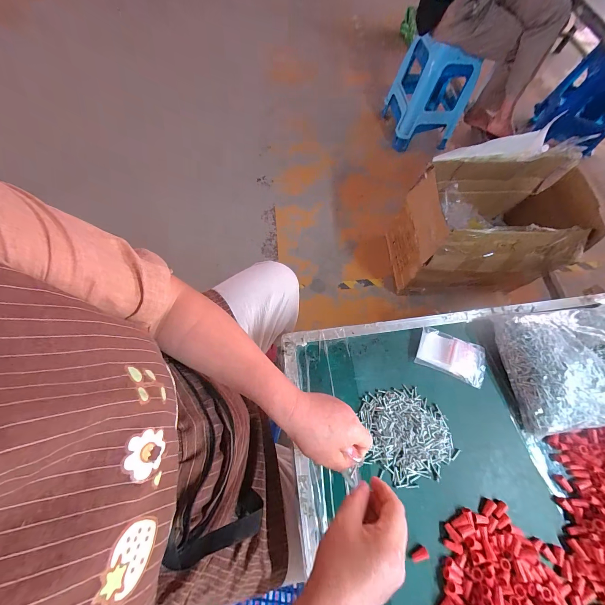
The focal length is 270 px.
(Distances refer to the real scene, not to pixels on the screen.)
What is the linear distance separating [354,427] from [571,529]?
381 mm

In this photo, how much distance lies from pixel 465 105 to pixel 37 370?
217.8cm

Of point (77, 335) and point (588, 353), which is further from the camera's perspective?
point (588, 353)

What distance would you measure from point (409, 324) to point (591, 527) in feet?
1.213

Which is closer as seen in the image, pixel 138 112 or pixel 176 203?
pixel 138 112

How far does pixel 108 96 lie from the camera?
924mm

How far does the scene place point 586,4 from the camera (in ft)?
3.799

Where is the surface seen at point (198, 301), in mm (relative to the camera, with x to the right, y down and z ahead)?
(-126, -2, 328)

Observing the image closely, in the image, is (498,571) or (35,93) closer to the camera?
(498,571)

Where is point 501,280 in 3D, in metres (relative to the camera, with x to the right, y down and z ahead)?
(0.893, -0.100, 1.181)

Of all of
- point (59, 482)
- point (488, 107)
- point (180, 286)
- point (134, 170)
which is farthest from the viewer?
point (488, 107)

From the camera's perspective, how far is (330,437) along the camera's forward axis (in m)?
0.311

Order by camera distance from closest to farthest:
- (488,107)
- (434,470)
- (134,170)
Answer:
(434,470)
(134,170)
(488,107)

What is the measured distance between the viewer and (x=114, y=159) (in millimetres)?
1227

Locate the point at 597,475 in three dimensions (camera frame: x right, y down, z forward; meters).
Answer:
(0.449, 0.263, 0.406)

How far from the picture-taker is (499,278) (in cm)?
115.4

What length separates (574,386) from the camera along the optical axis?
1.372 ft

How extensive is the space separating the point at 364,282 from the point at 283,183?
864mm

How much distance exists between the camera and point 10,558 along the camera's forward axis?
0.144m

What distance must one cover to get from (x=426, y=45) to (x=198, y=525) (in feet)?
6.558

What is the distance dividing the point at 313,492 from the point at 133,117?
1312 millimetres

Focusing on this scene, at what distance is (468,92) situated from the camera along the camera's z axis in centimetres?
146.9

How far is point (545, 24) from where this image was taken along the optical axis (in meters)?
1.154
